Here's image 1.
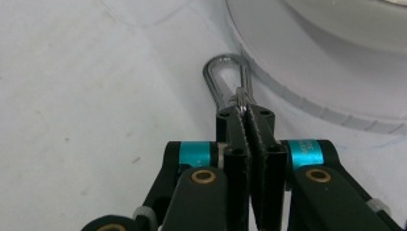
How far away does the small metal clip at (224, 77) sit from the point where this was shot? ~15.1 cm
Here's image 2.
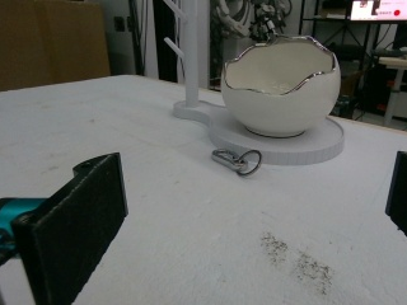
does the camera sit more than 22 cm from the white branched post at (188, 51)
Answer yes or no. yes
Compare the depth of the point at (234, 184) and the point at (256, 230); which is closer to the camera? the point at (256, 230)
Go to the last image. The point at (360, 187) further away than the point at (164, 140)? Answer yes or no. no
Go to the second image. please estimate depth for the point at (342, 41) ~285.7 cm
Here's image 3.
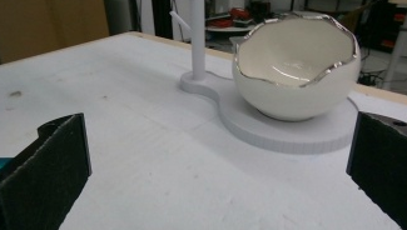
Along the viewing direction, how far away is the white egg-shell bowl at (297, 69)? ~35.5 cm
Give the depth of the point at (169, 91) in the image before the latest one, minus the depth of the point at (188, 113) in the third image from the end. 44.4 cm
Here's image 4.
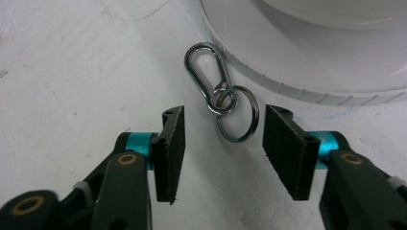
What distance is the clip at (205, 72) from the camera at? ~12.7 cm
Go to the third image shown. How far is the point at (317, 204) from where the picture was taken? ~23.2 cm
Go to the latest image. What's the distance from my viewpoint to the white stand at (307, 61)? ~10.1 cm
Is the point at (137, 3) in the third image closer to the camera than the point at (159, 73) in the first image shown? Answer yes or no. no
